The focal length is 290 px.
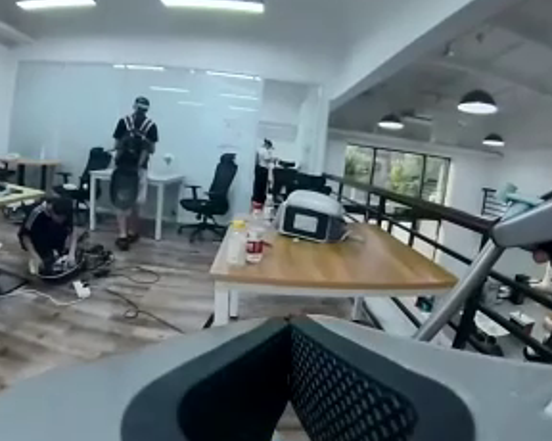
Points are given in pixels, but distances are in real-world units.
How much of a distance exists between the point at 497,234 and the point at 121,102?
4958mm

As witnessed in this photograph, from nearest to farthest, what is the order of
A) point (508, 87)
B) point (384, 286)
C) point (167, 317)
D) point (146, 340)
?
1. point (384, 286)
2. point (146, 340)
3. point (167, 317)
4. point (508, 87)

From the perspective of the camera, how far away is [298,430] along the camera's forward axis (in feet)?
4.03

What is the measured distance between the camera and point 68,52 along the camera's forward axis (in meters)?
3.77

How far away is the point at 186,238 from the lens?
377.2 centimetres

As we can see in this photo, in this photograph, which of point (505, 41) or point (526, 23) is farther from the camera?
point (505, 41)

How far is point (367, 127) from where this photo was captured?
249.90 inches

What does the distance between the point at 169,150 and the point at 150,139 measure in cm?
108.7

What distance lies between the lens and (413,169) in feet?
22.36

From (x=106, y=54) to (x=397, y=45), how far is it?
14.339ft

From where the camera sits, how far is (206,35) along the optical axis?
3.85 metres

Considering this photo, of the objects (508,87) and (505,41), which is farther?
(508,87)

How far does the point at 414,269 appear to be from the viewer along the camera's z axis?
1.22 m

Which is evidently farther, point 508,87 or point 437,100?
point 437,100

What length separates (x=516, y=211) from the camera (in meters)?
0.22

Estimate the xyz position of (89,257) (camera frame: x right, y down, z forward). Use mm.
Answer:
(-1689, 383, 2434)

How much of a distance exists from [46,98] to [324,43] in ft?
15.49

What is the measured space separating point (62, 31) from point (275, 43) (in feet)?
12.18

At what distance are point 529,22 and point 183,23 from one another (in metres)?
5.32

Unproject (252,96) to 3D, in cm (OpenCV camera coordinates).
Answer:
(-38.3, -187.9, 415.7)

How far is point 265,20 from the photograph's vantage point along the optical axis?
3804 millimetres

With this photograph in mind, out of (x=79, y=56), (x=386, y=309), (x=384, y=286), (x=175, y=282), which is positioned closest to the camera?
(x=384, y=286)

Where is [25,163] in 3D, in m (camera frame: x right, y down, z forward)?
(-3.686, -0.685, 3.493)
